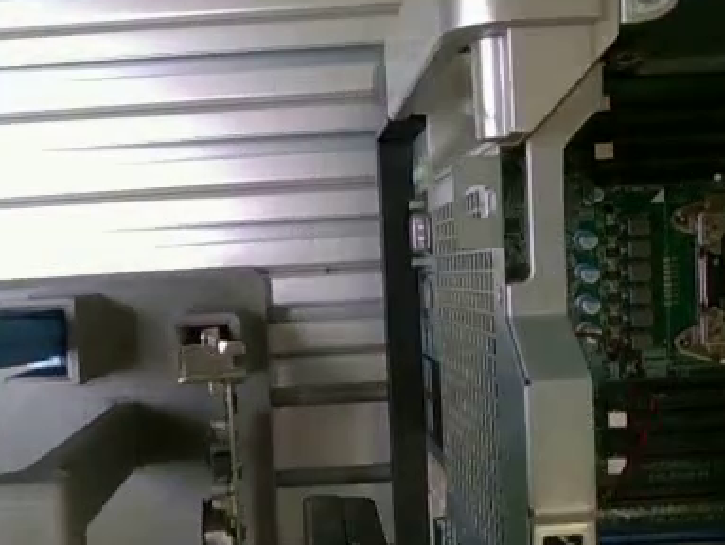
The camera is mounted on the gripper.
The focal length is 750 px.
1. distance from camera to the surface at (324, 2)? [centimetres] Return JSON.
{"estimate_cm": 35.6}
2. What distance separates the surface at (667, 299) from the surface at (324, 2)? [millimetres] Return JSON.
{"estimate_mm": 207}
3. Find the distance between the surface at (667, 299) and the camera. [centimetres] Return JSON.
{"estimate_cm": 34.8}
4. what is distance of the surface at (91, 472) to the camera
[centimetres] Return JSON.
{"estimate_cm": 24.1}
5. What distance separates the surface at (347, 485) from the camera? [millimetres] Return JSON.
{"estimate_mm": 356}
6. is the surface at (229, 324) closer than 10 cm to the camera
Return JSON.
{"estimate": false}
